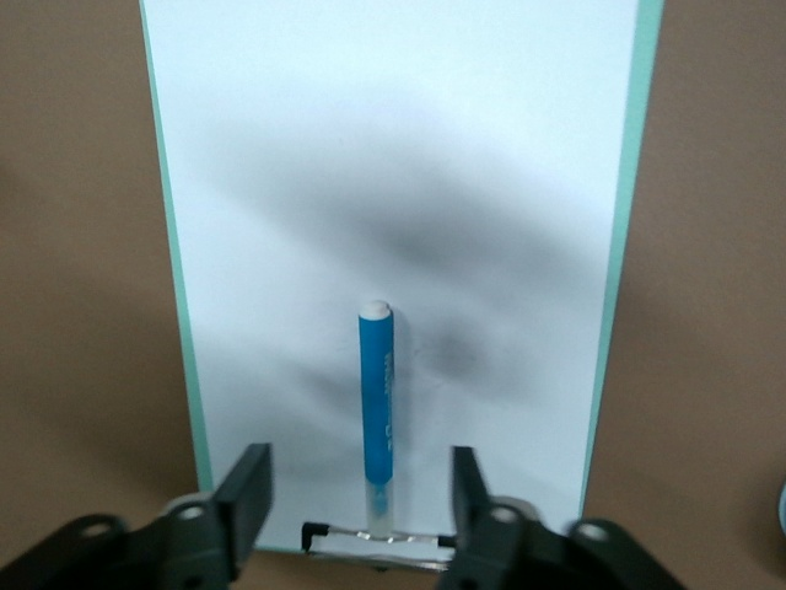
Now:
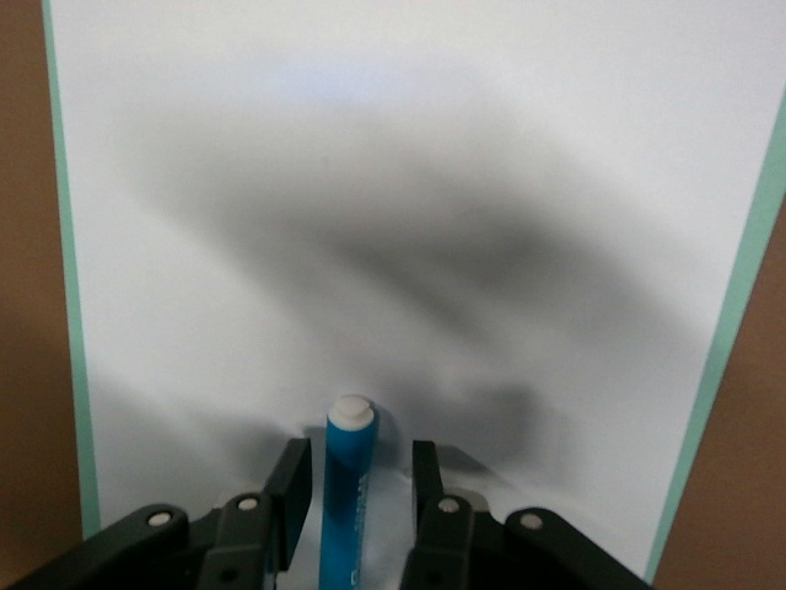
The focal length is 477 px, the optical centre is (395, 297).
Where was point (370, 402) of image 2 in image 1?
[386, 304]
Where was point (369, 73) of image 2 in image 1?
[363, 79]
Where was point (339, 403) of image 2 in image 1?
[366, 305]
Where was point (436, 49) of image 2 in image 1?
[406, 59]
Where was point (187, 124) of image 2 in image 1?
[246, 126]
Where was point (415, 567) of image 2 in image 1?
on the gripper
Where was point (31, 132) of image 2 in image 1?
[142, 143]
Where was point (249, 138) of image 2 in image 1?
[289, 130]
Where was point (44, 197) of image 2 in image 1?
[153, 187]
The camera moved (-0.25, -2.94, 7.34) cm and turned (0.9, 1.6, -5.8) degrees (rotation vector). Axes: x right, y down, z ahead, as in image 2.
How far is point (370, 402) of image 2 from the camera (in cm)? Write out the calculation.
Match in image 1: (386, 304)
Lens distortion: small
Without the rotation = (386, 304) rotated by (-0.9, -1.6, 5.8) degrees = (372, 310)
Shift in y = 310 - 402 = -92 px
Pixels from centre = 310 - 297 = 13 px
Depth = (focal length · move down - pixels from centre · move ahead) / shift = (477 · (-2.94) - 13 · 7.34) / (-92) = (-1402.38 - 95.42) / (-92) = -1497.8 / (-92) = 16.3 cm
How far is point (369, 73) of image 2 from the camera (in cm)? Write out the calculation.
Match in image 1: (363, 79)
Lens distortion: small
Without the rotation = (363, 79) rotated by (-0.9, -1.6, 5.8) degrees = (372, 85)
Shift in y = 85 - 73 = 12 px
Pixels from centre = 85 - 297 = -212 px
Depth = (focal length · move down - pixels from centre · move ahead) / shift = (477 · (-2.94) - (-212) · 7.34) / 12 = (-1402.38 - (-1556.08)) / 12 = 153.7 / 12 = 12.8 cm
